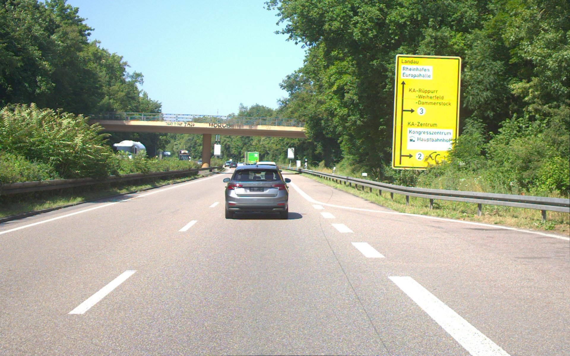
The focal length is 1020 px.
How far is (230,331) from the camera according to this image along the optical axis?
29.9ft

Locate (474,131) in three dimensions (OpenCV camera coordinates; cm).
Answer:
(925, -204, 4915)

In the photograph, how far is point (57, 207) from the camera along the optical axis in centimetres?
2992

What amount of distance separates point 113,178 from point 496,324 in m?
35.0

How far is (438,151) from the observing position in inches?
1861

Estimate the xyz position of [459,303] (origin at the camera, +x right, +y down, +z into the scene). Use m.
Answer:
(1.95, 1.41, 11.22)

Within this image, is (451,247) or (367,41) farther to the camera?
(367,41)

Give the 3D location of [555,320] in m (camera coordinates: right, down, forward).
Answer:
(2.68, 1.43, 10.02)

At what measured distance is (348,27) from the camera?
50.5m

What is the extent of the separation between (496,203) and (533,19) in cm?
1393

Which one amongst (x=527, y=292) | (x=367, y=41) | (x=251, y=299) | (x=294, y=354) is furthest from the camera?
(x=367, y=41)

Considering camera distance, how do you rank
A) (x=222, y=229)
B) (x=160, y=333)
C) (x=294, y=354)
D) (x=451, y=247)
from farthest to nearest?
(x=222, y=229) → (x=451, y=247) → (x=160, y=333) → (x=294, y=354)

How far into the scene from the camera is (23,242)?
18417 millimetres

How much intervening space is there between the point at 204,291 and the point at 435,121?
36.3 m

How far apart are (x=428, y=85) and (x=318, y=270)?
111 ft

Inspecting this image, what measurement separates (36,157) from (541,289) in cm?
2540

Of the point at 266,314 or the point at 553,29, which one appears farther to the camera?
the point at 553,29

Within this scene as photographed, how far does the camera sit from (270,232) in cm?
2179

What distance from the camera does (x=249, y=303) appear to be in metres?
10.9

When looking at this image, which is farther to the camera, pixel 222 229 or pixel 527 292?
pixel 222 229

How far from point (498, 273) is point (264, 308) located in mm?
4863

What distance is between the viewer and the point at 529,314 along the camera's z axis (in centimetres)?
1035

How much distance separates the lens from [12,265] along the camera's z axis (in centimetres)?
1457
